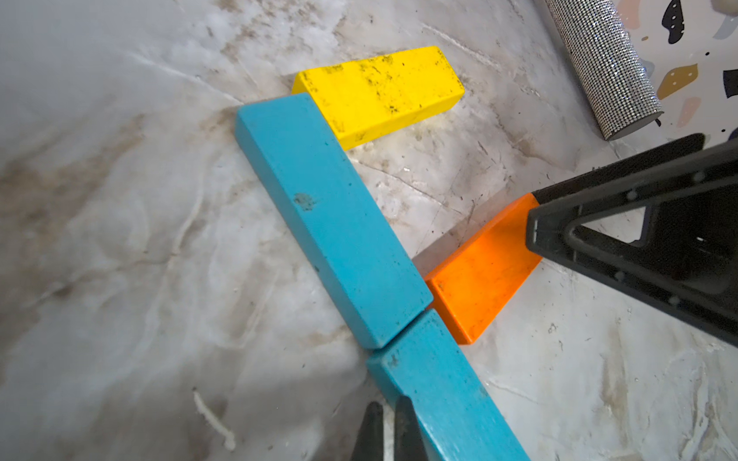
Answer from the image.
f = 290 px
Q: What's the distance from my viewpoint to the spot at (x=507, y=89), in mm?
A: 207 millimetres
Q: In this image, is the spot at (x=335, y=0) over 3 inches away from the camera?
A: yes
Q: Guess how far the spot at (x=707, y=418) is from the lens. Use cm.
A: 18.9 centimetres
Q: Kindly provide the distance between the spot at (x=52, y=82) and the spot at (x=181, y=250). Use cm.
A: 5.8 centimetres
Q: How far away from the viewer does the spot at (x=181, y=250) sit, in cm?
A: 9.0 centimetres
